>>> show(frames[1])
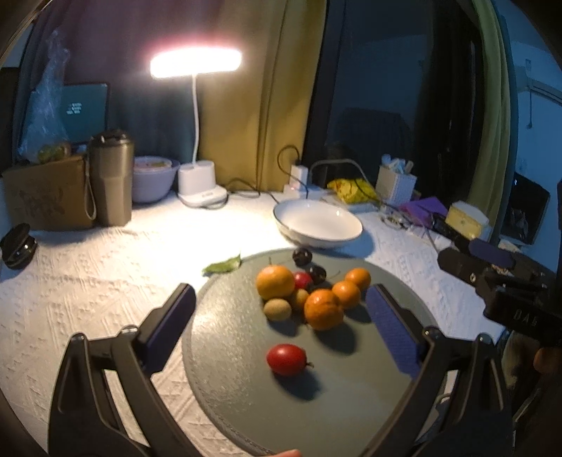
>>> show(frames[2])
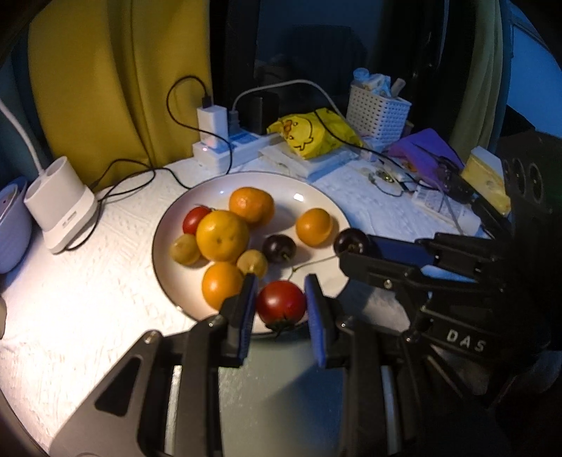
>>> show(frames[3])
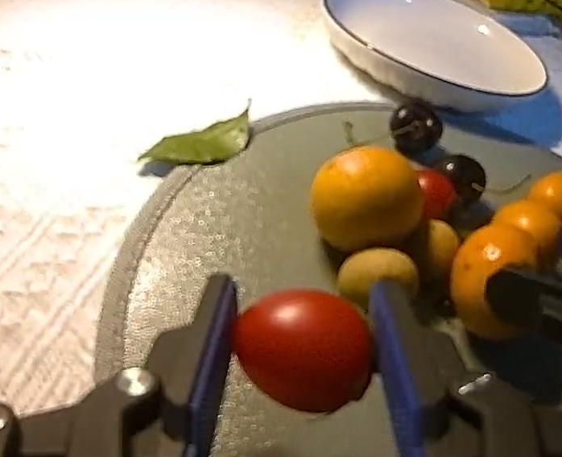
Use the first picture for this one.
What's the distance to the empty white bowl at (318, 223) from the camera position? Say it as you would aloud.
forty-four centimetres

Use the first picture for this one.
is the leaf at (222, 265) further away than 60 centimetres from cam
no

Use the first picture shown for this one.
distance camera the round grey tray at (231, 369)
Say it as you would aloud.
sixteen centimetres

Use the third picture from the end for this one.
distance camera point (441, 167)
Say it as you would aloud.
eighty-nine centimetres

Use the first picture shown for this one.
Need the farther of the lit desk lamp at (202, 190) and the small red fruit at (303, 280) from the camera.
the lit desk lamp

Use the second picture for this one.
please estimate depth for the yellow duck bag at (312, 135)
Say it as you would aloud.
twenty-seven centimetres

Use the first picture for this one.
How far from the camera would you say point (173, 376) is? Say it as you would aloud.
fourteen centimetres

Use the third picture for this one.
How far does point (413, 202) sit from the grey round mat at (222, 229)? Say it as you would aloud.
seven centimetres

